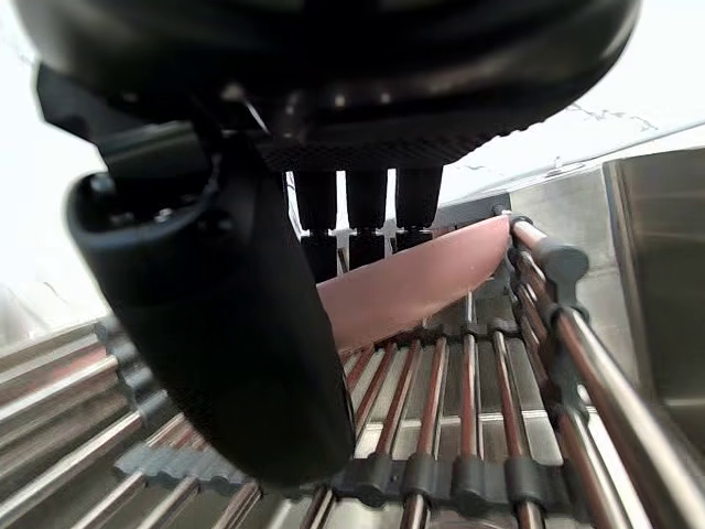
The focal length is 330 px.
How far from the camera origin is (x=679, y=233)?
0.198 m

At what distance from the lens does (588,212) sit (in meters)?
0.244

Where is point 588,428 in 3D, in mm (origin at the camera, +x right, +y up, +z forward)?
(43, -29, 61)

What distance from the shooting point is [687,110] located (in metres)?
0.314

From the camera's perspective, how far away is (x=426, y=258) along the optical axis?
10.3 cm

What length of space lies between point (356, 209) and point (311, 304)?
71 millimetres

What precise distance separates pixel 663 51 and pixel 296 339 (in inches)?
18.09

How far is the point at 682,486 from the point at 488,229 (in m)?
0.085

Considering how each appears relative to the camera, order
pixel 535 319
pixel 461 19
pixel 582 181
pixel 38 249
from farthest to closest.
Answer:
pixel 38 249 > pixel 582 181 > pixel 535 319 > pixel 461 19

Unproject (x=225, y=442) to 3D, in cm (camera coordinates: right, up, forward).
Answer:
(-2.4, -3.1, 6.0)

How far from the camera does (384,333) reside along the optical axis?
0.340 feet

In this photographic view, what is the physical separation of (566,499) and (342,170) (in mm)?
81

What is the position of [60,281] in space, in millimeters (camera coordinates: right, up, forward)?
(-649, -27, 723)

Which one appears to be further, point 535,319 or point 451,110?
point 535,319

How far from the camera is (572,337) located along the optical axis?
2.68 inches

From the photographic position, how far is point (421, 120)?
0.058m

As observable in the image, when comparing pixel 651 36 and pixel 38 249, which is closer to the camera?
pixel 651 36

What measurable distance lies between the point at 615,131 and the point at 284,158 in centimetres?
40.5

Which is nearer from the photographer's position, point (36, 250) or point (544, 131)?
point (544, 131)

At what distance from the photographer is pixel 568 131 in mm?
352

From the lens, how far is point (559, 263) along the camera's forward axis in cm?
8.2

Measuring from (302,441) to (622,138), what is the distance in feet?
1.408

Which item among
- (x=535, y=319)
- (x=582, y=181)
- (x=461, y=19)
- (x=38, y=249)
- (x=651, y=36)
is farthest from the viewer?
(x=38, y=249)
